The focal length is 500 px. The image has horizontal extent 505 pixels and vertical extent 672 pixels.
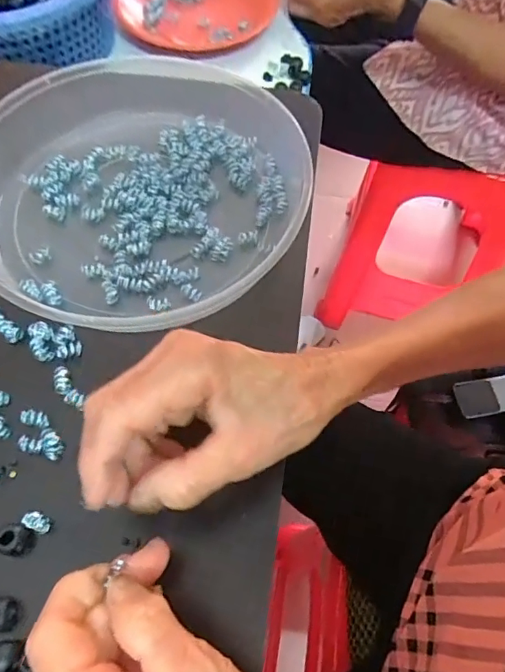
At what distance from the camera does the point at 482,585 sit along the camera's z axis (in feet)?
0.96

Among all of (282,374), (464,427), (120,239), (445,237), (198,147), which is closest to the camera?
(282,374)

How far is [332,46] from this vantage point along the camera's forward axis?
824 mm

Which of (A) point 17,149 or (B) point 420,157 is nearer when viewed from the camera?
(A) point 17,149

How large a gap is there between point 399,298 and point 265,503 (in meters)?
0.84

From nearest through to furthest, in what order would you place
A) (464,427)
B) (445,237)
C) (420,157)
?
(464,427) → (420,157) → (445,237)

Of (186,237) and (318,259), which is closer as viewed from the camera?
(186,237)

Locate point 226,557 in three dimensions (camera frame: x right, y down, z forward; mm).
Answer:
(-15, 130, 280)

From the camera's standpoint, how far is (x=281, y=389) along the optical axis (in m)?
0.23

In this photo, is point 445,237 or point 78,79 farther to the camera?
point 445,237

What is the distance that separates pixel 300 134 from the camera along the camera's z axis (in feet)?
1.20

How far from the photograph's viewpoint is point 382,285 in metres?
1.05

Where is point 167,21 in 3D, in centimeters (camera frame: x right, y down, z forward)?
(-10.4, -38.7, 66.4)

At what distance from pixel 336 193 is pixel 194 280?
120.0cm

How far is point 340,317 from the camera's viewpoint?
1.19 metres

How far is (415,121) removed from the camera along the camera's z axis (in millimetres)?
741

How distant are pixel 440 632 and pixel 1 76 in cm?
55.4

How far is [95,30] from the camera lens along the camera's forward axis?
1.906 feet

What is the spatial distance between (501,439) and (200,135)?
584 mm

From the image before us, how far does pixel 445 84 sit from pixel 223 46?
306mm

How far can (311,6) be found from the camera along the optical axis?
0.64 m

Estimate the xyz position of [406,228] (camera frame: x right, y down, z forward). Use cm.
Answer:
(39.8, -27.0, 129.6)

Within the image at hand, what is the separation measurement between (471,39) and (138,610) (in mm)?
686
